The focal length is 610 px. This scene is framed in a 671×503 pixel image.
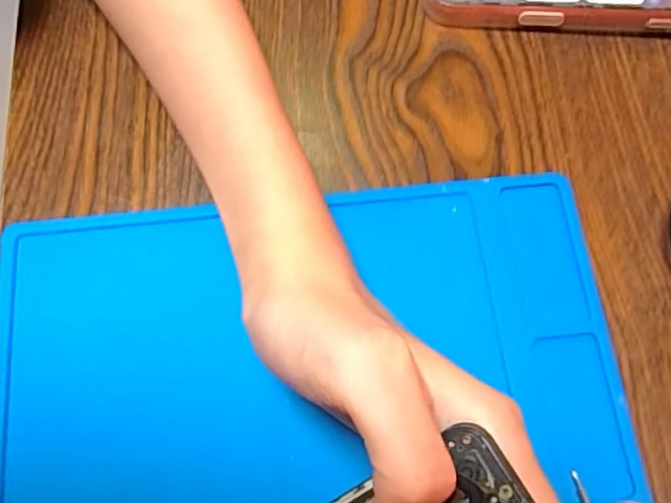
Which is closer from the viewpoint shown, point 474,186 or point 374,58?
point 474,186

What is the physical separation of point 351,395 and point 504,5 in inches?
8.32

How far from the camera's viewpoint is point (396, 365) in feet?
0.466

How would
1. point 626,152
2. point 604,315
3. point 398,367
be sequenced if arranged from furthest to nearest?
point 626,152, point 604,315, point 398,367

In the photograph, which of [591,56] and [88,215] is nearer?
[88,215]

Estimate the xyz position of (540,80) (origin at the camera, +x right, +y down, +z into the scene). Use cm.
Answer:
(9.2, -7.6, 27.7)

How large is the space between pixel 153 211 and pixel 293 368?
11.7cm

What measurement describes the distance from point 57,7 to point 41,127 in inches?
2.51

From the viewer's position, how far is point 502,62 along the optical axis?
28.1 centimetres

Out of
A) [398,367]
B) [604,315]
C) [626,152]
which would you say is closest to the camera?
[398,367]

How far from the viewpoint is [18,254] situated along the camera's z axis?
0.792ft

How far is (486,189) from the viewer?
253 millimetres

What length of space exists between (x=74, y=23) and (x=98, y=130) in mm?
59

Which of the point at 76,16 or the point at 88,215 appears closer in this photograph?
the point at 88,215

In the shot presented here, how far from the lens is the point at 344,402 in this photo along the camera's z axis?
142 millimetres

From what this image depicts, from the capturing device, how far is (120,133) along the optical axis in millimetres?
265

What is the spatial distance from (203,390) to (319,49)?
0.160 meters

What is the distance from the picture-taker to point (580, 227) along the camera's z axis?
249 millimetres

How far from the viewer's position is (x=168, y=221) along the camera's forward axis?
0.808ft

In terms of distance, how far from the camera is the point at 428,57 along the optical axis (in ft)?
0.926

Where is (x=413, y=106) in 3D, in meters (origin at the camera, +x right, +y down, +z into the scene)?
(0.034, -0.063, 0.270)

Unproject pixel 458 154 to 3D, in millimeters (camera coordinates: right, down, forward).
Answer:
(53, -41, 262)

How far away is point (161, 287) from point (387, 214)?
0.095 m
